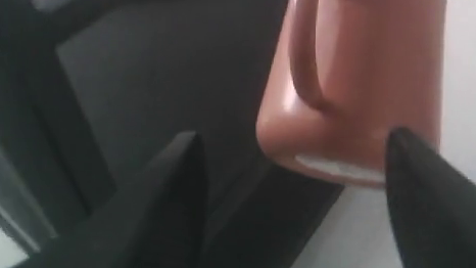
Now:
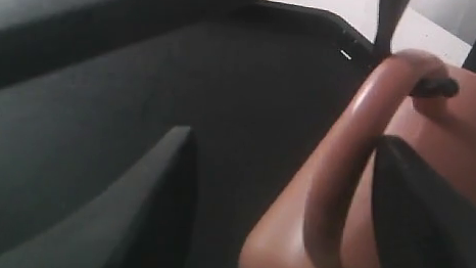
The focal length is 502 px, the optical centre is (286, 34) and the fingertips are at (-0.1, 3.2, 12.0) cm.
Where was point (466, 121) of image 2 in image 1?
out of view
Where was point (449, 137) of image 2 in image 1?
[354, 4]
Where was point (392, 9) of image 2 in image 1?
out of view
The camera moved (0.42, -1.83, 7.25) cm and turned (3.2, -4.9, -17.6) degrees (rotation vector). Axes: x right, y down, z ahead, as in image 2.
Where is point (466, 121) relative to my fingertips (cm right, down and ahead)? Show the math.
Match in image 1: out of view, so can't triangulate
Depth by eye ~ 13.0 cm
Right of the camera = (x - centre x) * depth / focal length = (466 - 286) * 13.0 / 502 = 4.7 cm
Down from the camera = (y - centre y) * depth / focal length = (121 - 34) * 13.0 / 502 = 2.3 cm
From the fingertips = (right, down, depth) - fingertips = (4.7, 2.3, 13.0) - (-0.1, 3.2, 12.0) = (4.8, -0.9, 1.0) cm
Between the fingers? maybe
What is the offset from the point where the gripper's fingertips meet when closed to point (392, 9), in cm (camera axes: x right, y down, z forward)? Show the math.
Match in image 1: out of view, so can't triangulate
Depth by eye ~ 12.1 cm
Right of the camera = (x - centre x) * depth / focal length = (392 - 286) * 12.1 / 502 = 2.6 cm
Down from the camera = (y - centre y) * depth / focal length = (9 - 34) * 12.1 / 502 = -0.6 cm
From the fingertips = (right, down, depth) - fingertips = (2.6, -0.6, 12.1) - (-0.1, 3.2, 12.0) = (2.7, -3.8, 0.1) cm
Between the fingers? no
